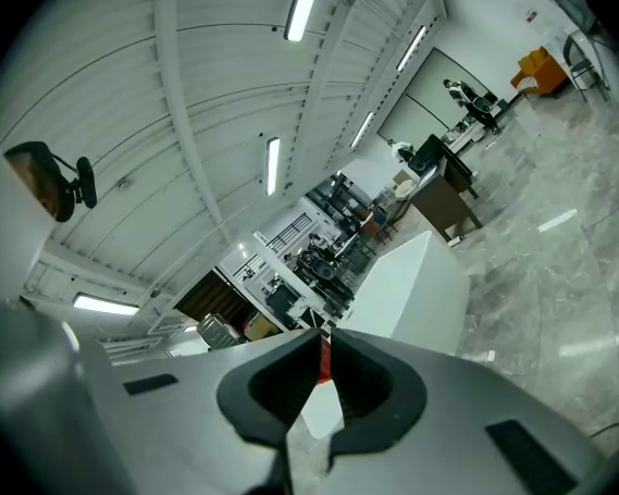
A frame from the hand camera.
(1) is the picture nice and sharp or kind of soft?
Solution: kind of soft and grainy
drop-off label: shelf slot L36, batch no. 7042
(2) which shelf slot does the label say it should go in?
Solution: it should go in shelf slot L36.
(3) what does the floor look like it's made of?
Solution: shiny grey marble-look tile
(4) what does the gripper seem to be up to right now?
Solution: it seems to be holding something red between its jaws.
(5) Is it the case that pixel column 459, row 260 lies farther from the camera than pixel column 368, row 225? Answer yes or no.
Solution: no
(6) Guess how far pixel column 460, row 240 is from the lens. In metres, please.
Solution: 1.38
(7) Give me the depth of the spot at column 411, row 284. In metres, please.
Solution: 0.82
